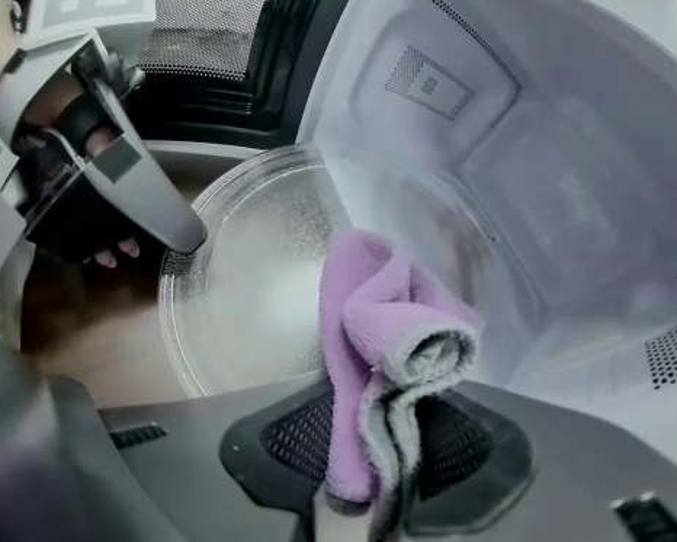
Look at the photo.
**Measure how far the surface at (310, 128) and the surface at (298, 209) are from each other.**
The surface at (298, 209) lies at a distance from the surface at (310, 128) of about 10.4 cm.

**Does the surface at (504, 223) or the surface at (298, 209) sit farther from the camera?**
Seen from the camera, of the surface at (504, 223) and the surface at (298, 209) the further one is the surface at (504, 223).

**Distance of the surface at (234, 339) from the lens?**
The z-distance from the camera to the surface at (234, 339) is 13.2 cm.

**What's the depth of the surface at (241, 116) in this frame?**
In camera coordinates, the surface at (241, 116) has a depth of 18.7 cm.

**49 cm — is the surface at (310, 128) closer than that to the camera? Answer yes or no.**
Yes

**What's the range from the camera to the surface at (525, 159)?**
The estimated depth of the surface at (525, 159) from the camera is 22.2 cm.

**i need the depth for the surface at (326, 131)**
The surface at (326, 131) sits 20.6 cm from the camera.

